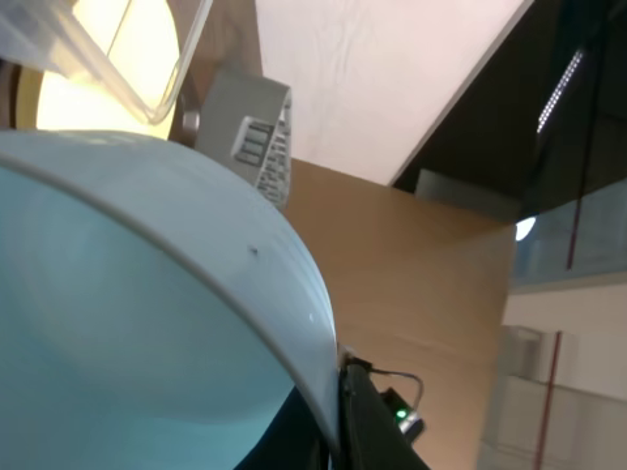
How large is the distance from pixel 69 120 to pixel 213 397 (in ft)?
0.761

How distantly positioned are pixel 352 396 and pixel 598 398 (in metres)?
3.113

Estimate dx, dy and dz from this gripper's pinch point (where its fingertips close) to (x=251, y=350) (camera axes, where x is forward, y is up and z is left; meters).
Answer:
(0.051, -0.006, 0.025)

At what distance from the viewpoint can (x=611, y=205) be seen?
246.0cm

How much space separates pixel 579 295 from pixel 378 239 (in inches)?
83.66

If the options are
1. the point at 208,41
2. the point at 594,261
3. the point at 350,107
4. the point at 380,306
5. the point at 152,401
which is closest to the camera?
the point at 152,401

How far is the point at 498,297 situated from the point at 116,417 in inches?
50.93

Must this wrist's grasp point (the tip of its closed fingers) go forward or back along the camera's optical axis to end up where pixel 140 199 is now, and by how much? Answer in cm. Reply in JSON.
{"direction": "back", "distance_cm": 2.2}

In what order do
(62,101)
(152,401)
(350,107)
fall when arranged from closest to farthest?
1. (152,401)
2. (62,101)
3. (350,107)

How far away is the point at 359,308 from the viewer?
4.000 feet

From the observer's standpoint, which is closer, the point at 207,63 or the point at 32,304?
the point at 32,304

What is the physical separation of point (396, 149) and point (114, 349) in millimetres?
1007

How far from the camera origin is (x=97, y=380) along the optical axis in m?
0.144

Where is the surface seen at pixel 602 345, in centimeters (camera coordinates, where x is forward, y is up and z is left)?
(246.5, -67.0, -175.6)

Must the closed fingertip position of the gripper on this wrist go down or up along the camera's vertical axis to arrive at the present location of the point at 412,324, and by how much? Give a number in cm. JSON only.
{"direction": "down", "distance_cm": 22.8}

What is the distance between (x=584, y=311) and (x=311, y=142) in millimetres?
2392

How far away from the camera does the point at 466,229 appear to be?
1293 millimetres

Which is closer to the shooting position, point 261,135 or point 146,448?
point 146,448

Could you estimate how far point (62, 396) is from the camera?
13.6 cm

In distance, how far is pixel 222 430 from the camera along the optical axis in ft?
0.479

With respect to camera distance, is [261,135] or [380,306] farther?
[380,306]

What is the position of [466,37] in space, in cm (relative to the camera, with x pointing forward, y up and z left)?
(64.4, 30.7, -23.9)

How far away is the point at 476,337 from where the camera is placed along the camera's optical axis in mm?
1240

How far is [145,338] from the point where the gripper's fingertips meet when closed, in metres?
0.079

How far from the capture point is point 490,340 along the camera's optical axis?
48.84 inches

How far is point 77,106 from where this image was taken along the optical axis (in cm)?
29.4

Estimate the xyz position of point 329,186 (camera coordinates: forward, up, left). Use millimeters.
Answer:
(1280, 147, -51)
